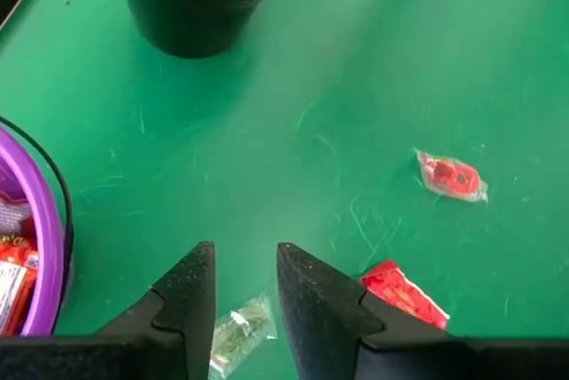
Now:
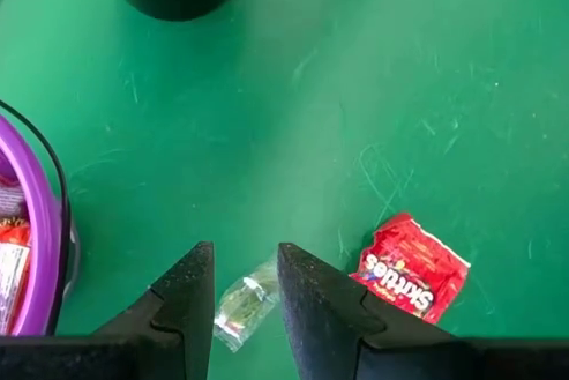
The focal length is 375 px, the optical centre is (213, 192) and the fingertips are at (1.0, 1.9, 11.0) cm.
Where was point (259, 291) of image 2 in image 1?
[246, 327]
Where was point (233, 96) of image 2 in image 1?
[235, 135]
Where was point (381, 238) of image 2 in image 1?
[366, 283]
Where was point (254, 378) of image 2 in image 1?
out of view
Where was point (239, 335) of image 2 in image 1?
[223, 369]
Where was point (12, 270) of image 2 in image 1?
[7, 289]
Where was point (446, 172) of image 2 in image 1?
[431, 225]
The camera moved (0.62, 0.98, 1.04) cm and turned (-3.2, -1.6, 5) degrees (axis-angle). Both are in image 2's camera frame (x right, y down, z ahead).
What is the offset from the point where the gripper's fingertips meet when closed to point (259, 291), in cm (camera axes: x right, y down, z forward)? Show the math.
Match in image 1: (246, 327)
Lens distortion: small
Corrected for the turn = (246, 327) rotated by (3.2, 1.6, -5) degrees = (266, 300)
Parallax in y = 300 - 291 = 9 px, too small to triangulate
Depth ≈ 27.1 cm
Right of the camera = (x - centre x) × depth / focal length = (259 - 213) × 27.1 / 375 = 3.3 cm
Down from the camera = (y - centre y) × depth / focal length = (291 - 192) × 27.1 / 375 = 7.2 cm
From the fingertips = (right, down, depth) - fingertips = (3.3, 7.2, 27.1) - (1.0, 1.9, 11.0) = (2.3, 5.3, 16.1) cm
Is that point where the fingertips would close? no
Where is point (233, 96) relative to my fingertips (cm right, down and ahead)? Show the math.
Match in image 1: (235, 135)
Lens distortion: small
Corrected for the turn = (235, 135) rotated by (3.2, 1.6, -5) degrees = (240, 111)
Parallax in y = 111 - 96 = 15 px
Pixels from centre = 111 - 192 = -81 px
Depth = (focal length × move down - pixels from centre × move ahead) / parallax = (375 × 0.98 - (-81) × 1.04) / 15 = (367.5 - (-84.24)) / 15 = 451.74 / 15 = 30.1 cm
Right of the camera = (x - centre x) × depth / focal length = (233 - 213) × 30.1 / 375 = 1.6 cm
Down from the camera = (y - centre y) × depth / focal length = (96 - 192) × 30.1 / 375 = -7.7 cm
From the fingertips = (right, down, depth) - fingertips = (1.6, -7.7, 30.1) - (1.0, 1.9, 11.0) = (0.6, -9.6, 19.1) cm
Is that point where the fingertips would close? no
